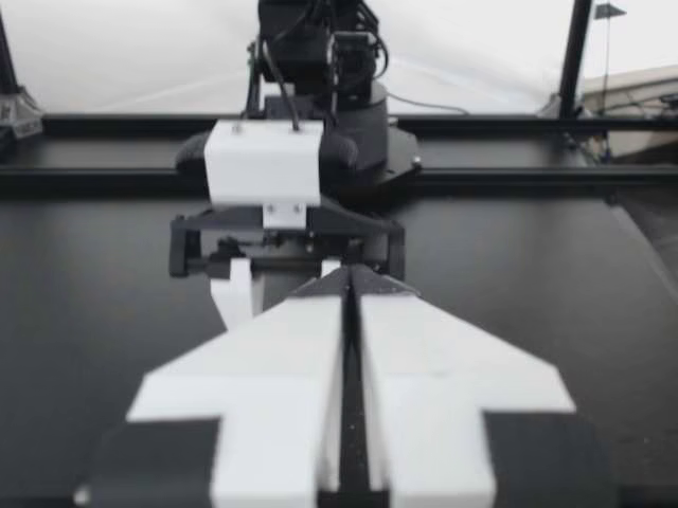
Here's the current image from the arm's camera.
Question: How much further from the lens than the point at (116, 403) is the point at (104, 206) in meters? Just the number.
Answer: 0.245

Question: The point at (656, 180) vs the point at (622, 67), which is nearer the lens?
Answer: point at (656, 180)

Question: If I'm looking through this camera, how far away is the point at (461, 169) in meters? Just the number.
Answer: 0.771

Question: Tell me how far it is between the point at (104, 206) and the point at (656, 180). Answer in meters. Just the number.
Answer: 0.614

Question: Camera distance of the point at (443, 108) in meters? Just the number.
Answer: 0.975

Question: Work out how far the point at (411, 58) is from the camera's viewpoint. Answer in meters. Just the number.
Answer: 1.021

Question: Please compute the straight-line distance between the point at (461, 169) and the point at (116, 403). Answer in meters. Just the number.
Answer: 0.455

